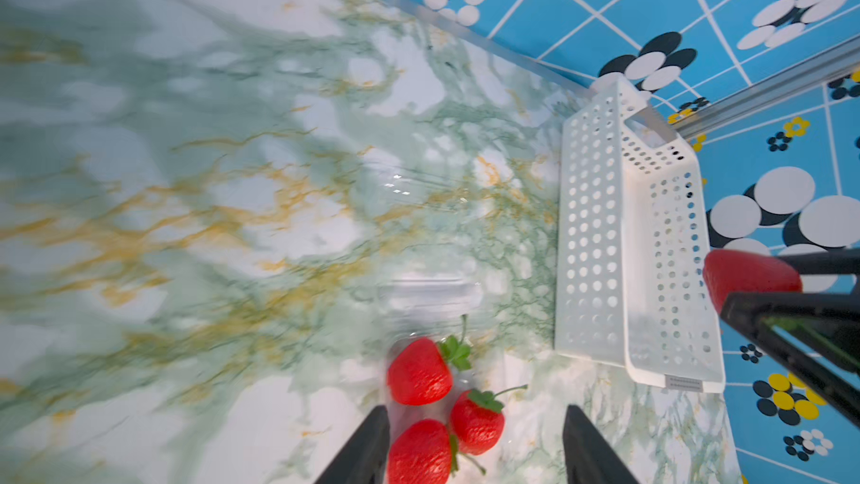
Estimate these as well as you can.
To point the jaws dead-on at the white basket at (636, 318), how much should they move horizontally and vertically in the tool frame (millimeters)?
223 millimeters right, 188 millimeters down
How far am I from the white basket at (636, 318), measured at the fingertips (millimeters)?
402 millimeters
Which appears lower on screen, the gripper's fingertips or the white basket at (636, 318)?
the gripper's fingertips
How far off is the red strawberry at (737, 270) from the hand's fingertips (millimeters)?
176 millimeters
